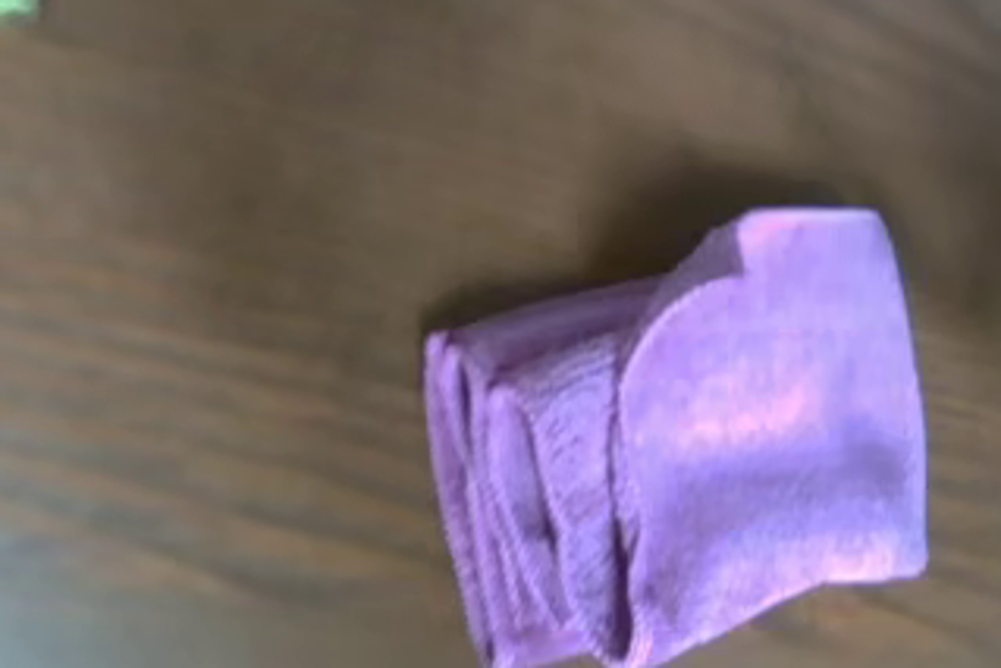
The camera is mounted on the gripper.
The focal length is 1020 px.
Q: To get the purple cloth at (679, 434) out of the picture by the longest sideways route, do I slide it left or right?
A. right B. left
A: B
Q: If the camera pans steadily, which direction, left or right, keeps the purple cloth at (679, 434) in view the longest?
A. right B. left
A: A
